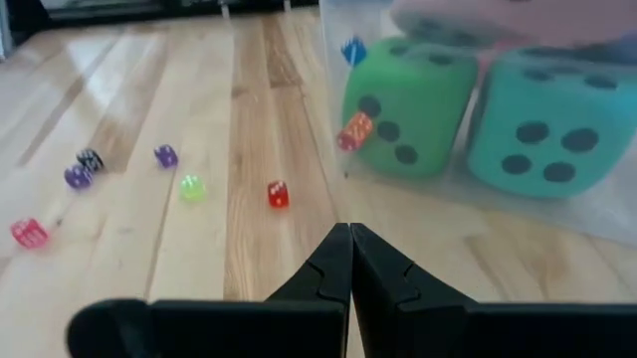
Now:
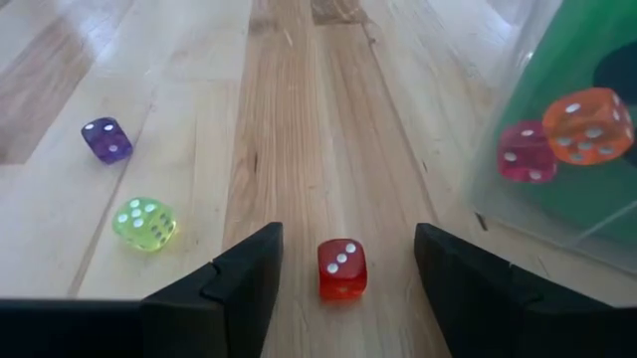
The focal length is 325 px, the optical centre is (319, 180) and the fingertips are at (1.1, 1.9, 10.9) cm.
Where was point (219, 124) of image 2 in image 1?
[220, 146]
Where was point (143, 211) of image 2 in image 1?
[192, 179]
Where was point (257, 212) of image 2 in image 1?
[242, 181]
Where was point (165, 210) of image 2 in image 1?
[200, 179]
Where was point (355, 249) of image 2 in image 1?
[282, 183]
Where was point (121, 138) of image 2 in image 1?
[172, 153]
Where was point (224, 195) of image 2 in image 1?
[226, 176]
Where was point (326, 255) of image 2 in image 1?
[271, 187]
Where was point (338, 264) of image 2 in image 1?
[275, 189]
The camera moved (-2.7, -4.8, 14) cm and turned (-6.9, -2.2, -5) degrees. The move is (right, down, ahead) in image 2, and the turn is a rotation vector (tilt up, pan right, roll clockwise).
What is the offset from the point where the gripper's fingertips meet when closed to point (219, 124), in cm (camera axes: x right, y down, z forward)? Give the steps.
Same point in image 1: (220, 146)
Lens distortion: small
Corrected for the turn = (220, 146) rotated by (6.9, 2.2, 5) degrees = (237, 98)
Disparity in y = 98 − 124 = -26 px
Pixels from centre = 98 − 180 = -82 px
Depth = (focal length × move down − pixels from centre × move ahead) / disparity = (325 × (-4.8) − (-82) × 14) / (-26) = (-1560 − (-1148)) / (-26) = -412 / (-26) = 15.8 cm
Right of the camera = (x − centre x) × depth / focal length = (219 − 319) × 15.8 / 325 = -4.9 cm
Down from the camera = (y − centre y) × depth / focal length = (124 − 180) × 15.8 / 325 = -2.7 cm
From the fingertips = (right, down, depth) − fingertips = (-4.9, -2.7, 15.8) − (1.1, 1.9, 10.9) = (-6.0, -4.6, 4.9) cm
Is that point where the fingertips would close? no
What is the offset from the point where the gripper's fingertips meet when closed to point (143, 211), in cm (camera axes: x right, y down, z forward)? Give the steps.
Same point in image 1: (192, 179)
Lens distortion: small
Corrected for the turn = (192, 179) rotated by (6.9, 2.2, 5) degrees = (207, 129)
Disparity in y = 129 − 211 = -82 px
Pixels from centre = 129 − 180 = -51 px
Depth = (focal length × move down − pixels from centre × move ahead) / disparity = (325 × (-4.8) − (-51) × 14) / (-82) = (-1560 − (-714)) / (-82) = -846 / (-82) = 10.3 cm
Right of the camera = (x − centre x) × depth / focal length = (143 − 319) × 10.3 / 325 = -5.6 cm
Down from the camera = (y − centre y) × depth / focal length = (211 − 180) × 10.3 / 325 = 1.0 cm
From the fingertips = (right, down, depth) − fingertips = (-5.6, 1.0, 10.3) − (1.1, 1.9, 10.9) = (-6.7, -0.9, -0.6) cm
Is that point where the fingertips would close? no
